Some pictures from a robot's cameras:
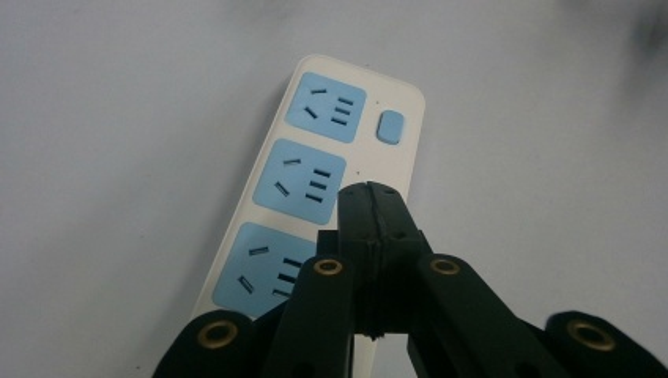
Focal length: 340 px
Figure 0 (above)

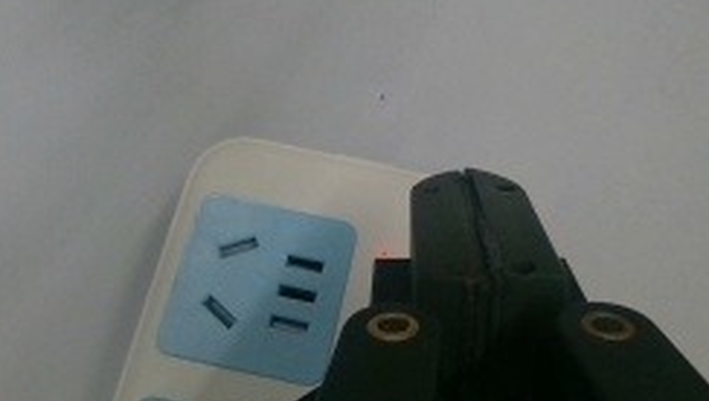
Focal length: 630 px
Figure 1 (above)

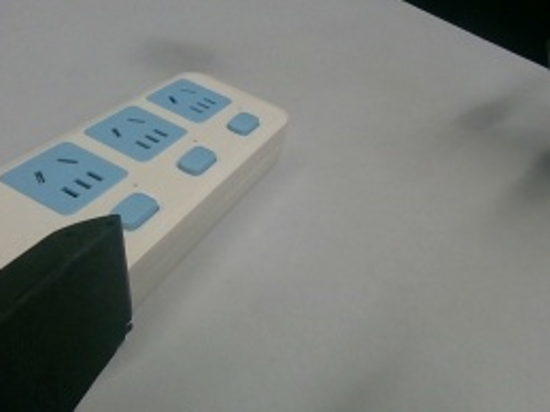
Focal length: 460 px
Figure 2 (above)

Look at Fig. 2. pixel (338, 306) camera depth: 0.198 m
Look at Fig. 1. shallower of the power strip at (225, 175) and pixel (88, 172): the power strip at (225, 175)
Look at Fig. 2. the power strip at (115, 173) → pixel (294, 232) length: 0.087 m
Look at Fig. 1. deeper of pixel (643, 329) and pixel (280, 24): pixel (280, 24)
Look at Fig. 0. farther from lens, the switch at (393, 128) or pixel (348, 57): pixel (348, 57)
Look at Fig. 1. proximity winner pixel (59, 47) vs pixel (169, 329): pixel (169, 329)
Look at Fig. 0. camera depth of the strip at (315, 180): 0.153 m
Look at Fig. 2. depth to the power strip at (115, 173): 0.193 m
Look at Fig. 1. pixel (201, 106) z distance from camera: 0.178 m
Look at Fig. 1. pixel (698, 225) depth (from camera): 0.164 m
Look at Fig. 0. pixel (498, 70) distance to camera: 0.235 m
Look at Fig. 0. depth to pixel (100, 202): 0.164 m
